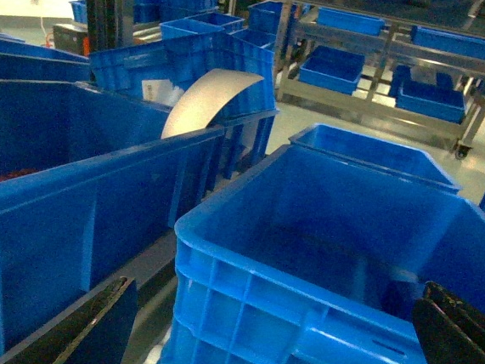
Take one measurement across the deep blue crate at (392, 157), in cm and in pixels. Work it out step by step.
Actual size ~ 33.3 cm
Edges: (301, 131), (448, 174)
Apparent size = sqrt((448 - 301)**2 + (174 - 131)**2) = 153 px
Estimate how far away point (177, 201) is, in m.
0.546
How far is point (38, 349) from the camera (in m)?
0.071
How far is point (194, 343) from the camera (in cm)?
27.4
